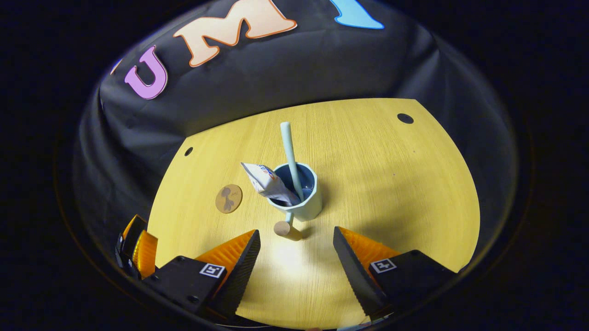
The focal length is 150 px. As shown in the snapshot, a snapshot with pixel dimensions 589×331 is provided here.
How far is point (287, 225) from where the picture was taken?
0.552 feet

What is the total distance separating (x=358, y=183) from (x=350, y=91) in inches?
15.36

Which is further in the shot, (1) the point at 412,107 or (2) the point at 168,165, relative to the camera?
(2) the point at 168,165

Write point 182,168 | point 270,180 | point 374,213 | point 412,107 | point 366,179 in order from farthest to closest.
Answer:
point 182,168 > point 412,107 > point 366,179 > point 374,213 > point 270,180

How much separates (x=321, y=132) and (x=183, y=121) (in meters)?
0.587

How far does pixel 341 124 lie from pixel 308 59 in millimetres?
265

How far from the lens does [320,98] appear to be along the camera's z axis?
47.3cm

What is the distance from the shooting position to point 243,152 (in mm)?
432

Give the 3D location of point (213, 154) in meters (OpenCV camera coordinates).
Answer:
(-0.295, -0.062, 0.477)

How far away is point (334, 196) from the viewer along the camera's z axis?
0.903 ft

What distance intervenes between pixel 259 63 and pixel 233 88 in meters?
0.141

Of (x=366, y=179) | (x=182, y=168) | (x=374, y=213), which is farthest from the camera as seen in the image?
(x=182, y=168)

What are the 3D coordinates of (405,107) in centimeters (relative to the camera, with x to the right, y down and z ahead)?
(39.7, -25.1, 37.6)

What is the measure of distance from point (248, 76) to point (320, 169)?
41.7 cm

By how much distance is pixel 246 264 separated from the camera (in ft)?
0.282

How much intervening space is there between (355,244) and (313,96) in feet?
1.706

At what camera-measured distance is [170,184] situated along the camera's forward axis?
45.6 centimetres

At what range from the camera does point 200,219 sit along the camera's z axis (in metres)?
0.316

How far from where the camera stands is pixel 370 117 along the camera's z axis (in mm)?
386

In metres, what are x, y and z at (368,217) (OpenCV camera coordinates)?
(0.131, 0.099, 0.230)

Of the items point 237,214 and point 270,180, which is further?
point 237,214

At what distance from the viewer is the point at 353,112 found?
421mm

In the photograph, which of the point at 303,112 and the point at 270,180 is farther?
the point at 303,112
